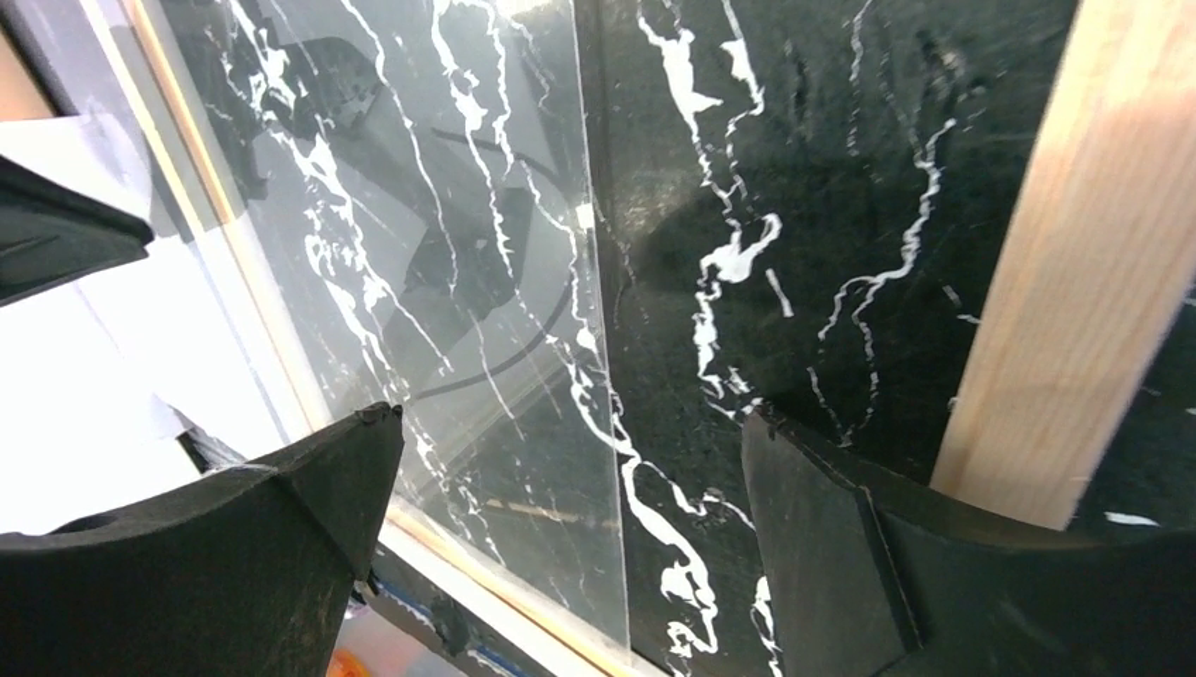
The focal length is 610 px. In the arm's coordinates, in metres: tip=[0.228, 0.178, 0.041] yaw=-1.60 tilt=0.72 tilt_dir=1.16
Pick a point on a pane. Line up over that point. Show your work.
Pane: pixel (384, 141)
Spot straight below the gripper: (637, 359)
Offset right in the picture ≈ -0.097 m
Offset up in the picture ≈ 0.041 m
Picture right, in the arm's axes = (cos(yaw), sin(yaw)) = (cos(-1.60), sin(-1.60)) = (-0.029, -1.000)
Picture up, in the arm's axes = (-sin(yaw), cos(yaw)) = (1.000, -0.029)
Move = offset right · picture right + offset up · picture up = -0.097 · (-0.029, -1.000) + 0.041 · (1.000, -0.029) = (0.044, 0.096) m
Goal = tip + move = (0.228, 0.178) + (0.044, 0.096) = (0.272, 0.274) m
Distance to move = √(0.044² + 0.096²) = 0.106 m
Lined up before moving (within 0.02 m)? 0.106 ≥ 0.02, so no
